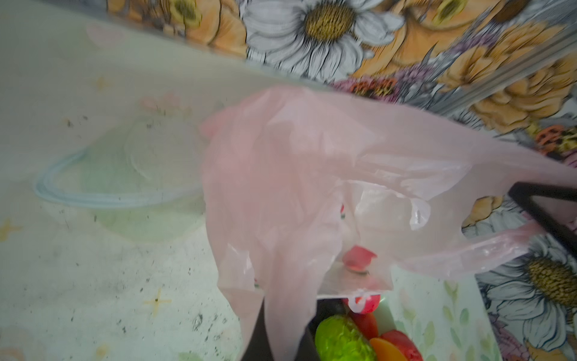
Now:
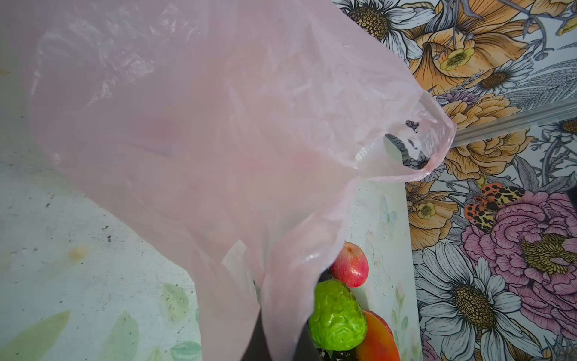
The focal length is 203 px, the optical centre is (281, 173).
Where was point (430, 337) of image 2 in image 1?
[506, 323]
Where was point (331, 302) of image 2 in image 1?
[330, 347]
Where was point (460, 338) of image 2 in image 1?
[545, 321]
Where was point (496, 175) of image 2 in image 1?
[551, 117]
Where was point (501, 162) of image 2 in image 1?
[554, 98]
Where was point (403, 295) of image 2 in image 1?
[456, 286]
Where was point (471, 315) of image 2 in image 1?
[555, 293]
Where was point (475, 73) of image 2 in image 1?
[481, 13]
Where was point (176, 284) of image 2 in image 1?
[190, 350]
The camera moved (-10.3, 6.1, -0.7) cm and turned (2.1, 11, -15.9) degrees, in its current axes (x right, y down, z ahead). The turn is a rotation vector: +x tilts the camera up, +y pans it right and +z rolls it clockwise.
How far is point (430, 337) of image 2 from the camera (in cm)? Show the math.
Match in image 1: (506, 323)
Lens distortion: small, but non-square pixels can throw off triangulation
Estimated depth ~ 65.9 cm
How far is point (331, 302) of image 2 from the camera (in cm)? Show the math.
Match in image 1: (330, 347)
Lens distortion: small, but non-square pixels can throw off triangulation
Estimated depth ~ 24.6 cm
